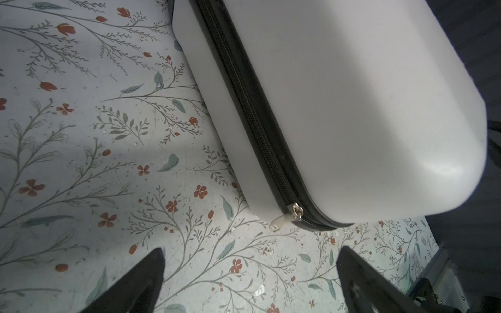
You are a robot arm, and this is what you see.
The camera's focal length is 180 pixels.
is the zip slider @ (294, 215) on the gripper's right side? Yes.
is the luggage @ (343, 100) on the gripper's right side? Yes.
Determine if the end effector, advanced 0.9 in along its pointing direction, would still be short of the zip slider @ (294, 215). Yes.
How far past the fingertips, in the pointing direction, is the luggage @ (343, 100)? About 1.8 in along the axis.
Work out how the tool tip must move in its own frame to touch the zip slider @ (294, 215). It's 1.6 in to the right, 1.0 in down and 2.1 in forward.
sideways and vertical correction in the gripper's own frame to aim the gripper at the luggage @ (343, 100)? To line the gripper up with the luggage @ (343, 100) in its own frame, it should move 2.2 in to the right and 2.7 in up.
